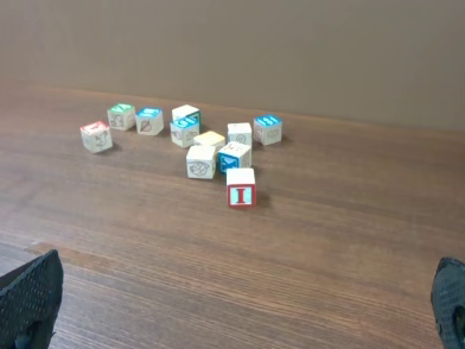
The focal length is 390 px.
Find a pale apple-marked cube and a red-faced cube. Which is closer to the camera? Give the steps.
Pale apple-marked cube: pixel (97, 134), depth ≈ 51.5 cm
Red-faced cube: pixel (240, 183), depth ≈ 40.2 cm
Depths: 40.2 < 51.5
Closer: red-faced cube
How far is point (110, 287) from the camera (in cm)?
31.5
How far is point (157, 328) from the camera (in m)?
0.282
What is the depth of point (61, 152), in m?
0.522
